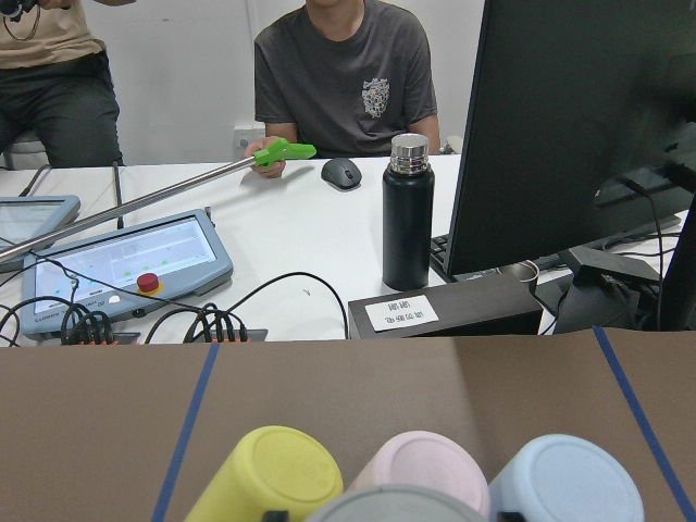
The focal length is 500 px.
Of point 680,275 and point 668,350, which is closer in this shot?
point 668,350

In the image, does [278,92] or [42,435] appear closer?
[42,435]

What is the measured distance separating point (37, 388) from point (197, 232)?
15.89 inches

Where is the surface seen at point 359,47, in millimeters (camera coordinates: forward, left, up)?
(1244, -27, 525)

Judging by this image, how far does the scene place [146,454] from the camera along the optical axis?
0.427 metres

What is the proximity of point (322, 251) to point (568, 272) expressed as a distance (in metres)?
0.388

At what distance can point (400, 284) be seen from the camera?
74.6 cm

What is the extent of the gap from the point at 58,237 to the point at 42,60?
2.571ft

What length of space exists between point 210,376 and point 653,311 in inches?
21.70

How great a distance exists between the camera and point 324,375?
48.9cm

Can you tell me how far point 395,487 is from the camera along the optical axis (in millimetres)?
168

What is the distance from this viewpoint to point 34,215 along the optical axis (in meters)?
0.939

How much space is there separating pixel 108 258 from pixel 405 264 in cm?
47.4

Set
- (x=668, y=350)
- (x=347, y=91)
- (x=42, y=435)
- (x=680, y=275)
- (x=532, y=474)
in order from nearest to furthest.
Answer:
(x=532, y=474) < (x=42, y=435) < (x=668, y=350) < (x=680, y=275) < (x=347, y=91)

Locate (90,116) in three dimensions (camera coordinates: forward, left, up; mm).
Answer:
(1377, 708, 391)

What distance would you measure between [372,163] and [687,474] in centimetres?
85.1

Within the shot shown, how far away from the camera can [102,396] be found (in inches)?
18.88

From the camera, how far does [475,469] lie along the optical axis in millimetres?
241

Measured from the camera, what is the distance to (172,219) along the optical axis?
2.926 ft

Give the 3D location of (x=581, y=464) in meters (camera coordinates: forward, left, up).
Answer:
(0.234, -0.109, -0.096)

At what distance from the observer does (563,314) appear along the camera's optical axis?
64.1cm

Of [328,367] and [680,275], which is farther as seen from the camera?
[680,275]

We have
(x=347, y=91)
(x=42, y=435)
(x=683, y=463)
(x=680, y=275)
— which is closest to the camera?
(x=683, y=463)
